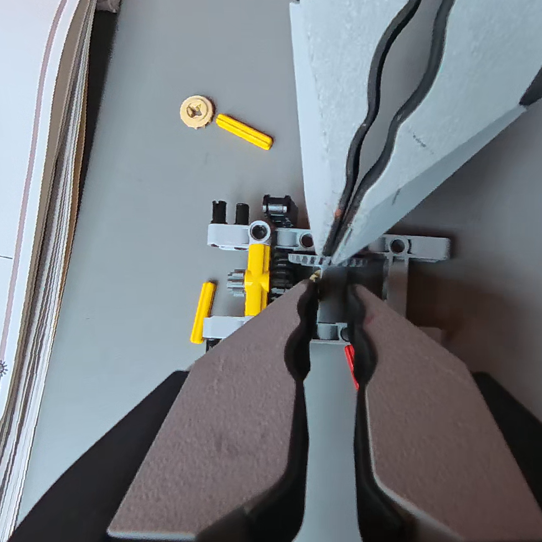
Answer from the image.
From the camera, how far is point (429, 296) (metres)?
approx. 0.161 m
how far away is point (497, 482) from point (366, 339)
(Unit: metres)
approx. 0.044 m
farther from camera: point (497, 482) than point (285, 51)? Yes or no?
no
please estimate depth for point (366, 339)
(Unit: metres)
approx. 0.101 m
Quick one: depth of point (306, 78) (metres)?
approx. 0.115 m
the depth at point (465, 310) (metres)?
approx. 0.158 m
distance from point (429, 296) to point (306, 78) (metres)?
approx. 0.088 m
